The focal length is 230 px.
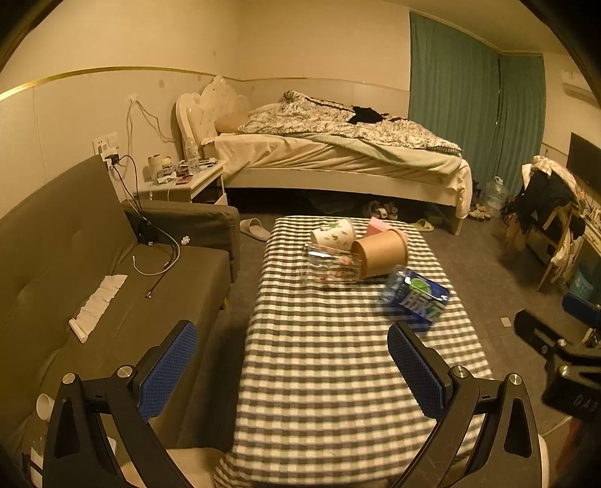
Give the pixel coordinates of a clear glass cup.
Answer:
(331, 263)

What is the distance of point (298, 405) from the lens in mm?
247

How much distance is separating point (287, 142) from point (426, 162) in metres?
0.920

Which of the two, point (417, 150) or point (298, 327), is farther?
point (417, 150)

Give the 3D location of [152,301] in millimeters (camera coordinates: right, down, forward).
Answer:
(-447, 143, 635)

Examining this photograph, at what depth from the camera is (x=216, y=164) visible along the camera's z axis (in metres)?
1.261

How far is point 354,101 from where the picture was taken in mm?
2289

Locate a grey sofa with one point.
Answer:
[75,270]

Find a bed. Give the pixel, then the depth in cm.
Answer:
[338, 158], 136.4 cm

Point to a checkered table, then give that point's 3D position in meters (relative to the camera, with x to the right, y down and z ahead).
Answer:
[338, 368], at (0.065, 0.154, 0.289)

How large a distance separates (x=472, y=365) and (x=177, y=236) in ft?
3.359

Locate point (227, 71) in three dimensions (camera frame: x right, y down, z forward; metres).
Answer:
(-0.688, -2.000, 1.814)

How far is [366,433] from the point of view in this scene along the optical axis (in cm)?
21.1

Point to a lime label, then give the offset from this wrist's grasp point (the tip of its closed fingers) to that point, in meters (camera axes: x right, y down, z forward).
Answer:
(415, 294), offset (0.195, 0.023, 0.193)

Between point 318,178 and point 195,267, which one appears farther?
point 318,178

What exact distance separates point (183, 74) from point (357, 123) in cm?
143.5

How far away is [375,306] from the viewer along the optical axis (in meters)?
0.379

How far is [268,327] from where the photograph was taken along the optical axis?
34.3 centimetres

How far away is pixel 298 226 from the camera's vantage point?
584 millimetres

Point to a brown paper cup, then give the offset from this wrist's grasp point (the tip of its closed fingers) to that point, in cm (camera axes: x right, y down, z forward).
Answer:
(379, 252), offset (15.8, -4.3, 26.3)

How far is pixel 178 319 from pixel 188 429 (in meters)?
0.405

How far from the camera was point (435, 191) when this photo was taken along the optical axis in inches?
53.99

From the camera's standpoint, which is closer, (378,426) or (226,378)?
(378,426)
